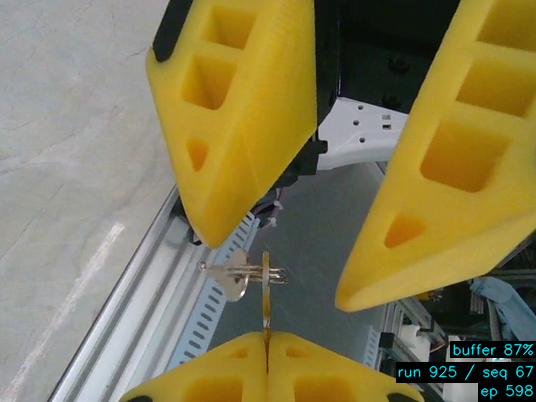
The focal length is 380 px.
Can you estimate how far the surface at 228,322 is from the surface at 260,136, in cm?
Roughly 40.3 cm.

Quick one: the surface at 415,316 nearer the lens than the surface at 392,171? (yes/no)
No.

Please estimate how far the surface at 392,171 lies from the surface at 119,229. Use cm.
Roughly 35.1 cm.

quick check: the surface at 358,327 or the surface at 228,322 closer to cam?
The surface at 228,322.

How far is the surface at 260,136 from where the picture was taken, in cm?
Roughly 8.3 cm.

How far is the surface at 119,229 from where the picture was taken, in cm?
Roughly 36.8 cm.

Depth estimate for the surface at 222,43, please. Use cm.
Roughly 8.3 cm.

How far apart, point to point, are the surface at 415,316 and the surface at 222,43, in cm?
Roughly 83.8 cm.

